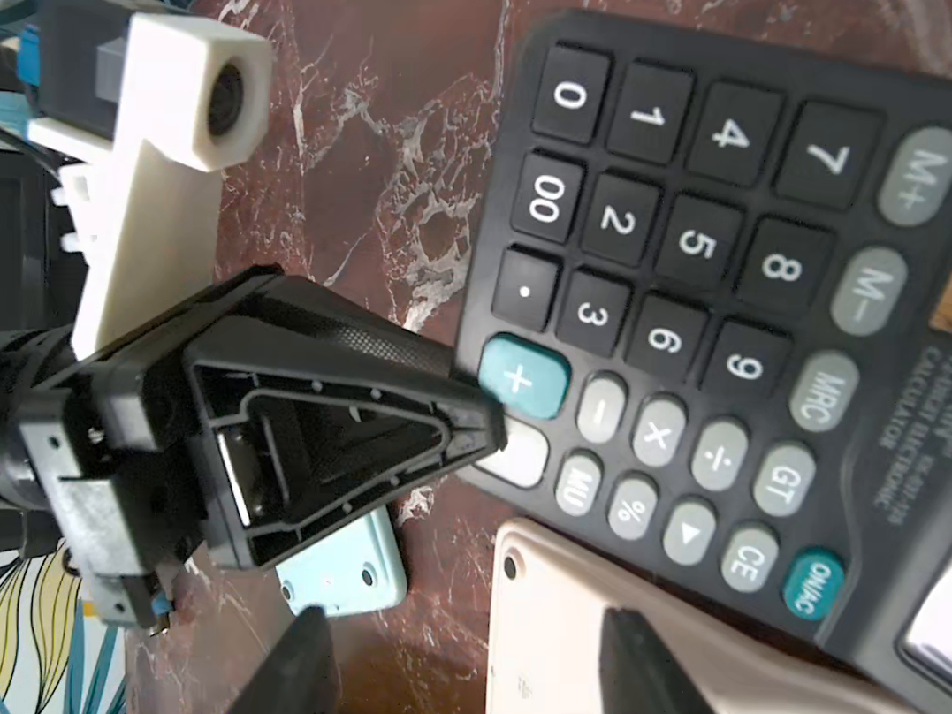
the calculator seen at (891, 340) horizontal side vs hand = right
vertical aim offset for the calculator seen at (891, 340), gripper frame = up: 3 cm
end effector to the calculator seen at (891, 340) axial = 4 cm
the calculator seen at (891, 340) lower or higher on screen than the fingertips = higher
